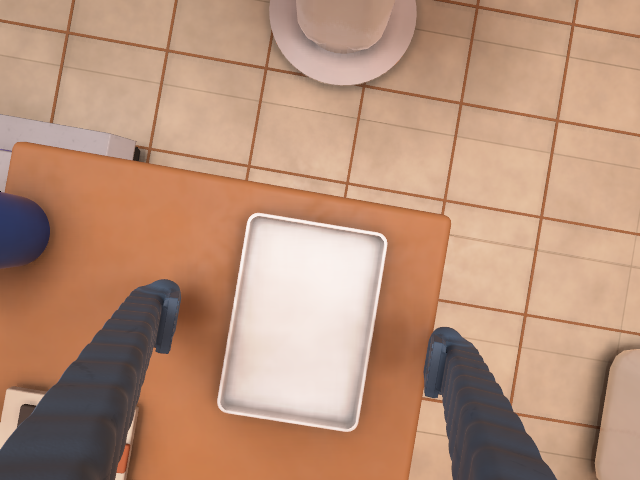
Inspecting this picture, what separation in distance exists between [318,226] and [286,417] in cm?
16.4

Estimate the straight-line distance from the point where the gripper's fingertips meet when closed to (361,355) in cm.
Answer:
6.7

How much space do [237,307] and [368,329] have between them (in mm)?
114

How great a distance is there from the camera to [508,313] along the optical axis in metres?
1.144

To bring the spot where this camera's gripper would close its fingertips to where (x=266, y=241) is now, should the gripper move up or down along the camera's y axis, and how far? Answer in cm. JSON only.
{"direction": "up", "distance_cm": 7.1}

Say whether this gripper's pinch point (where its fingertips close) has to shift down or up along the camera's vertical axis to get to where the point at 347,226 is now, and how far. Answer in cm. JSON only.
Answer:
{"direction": "up", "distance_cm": 8.5}

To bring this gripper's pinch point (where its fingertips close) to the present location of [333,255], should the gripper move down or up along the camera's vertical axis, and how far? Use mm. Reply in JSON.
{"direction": "up", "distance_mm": 59}

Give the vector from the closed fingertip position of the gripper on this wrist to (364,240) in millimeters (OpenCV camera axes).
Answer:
(52, -72, 39)

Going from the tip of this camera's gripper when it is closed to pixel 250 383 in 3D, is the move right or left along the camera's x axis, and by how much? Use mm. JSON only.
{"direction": "left", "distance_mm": 48}

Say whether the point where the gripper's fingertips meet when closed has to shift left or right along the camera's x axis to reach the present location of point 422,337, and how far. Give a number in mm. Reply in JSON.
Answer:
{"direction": "right", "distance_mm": 104}

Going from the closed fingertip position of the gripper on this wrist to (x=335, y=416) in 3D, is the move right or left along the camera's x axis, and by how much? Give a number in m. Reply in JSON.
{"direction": "right", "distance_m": 0.026}

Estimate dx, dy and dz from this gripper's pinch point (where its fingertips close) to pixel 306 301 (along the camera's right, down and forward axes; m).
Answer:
(0.001, -0.019, 0.037)

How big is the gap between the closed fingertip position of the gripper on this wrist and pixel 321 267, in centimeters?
6.3

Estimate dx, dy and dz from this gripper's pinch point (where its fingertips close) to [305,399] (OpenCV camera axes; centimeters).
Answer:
(0.0, 6.7, 3.6)

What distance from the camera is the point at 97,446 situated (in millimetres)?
87

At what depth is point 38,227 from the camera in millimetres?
314

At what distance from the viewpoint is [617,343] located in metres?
1.149

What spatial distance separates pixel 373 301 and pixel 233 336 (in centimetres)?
12.4

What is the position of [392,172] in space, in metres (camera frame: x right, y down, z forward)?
(0.220, -0.204, 1.141)

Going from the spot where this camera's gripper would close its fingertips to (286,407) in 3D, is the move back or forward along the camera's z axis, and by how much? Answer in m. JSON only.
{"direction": "forward", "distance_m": 0.036}
